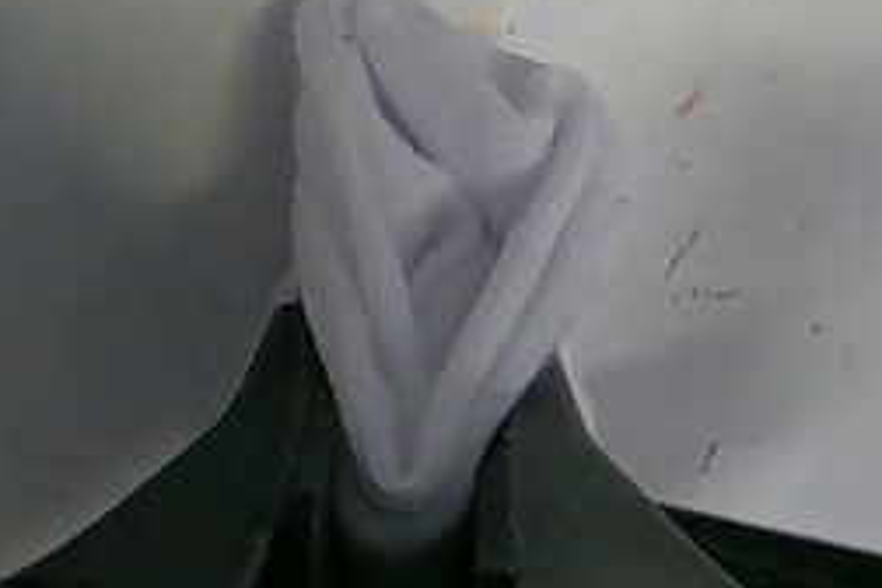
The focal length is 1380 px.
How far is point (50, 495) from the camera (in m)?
0.150
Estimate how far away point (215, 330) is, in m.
0.157
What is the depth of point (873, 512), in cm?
32.0
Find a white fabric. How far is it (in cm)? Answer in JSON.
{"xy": [453, 159], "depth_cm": 13.6}
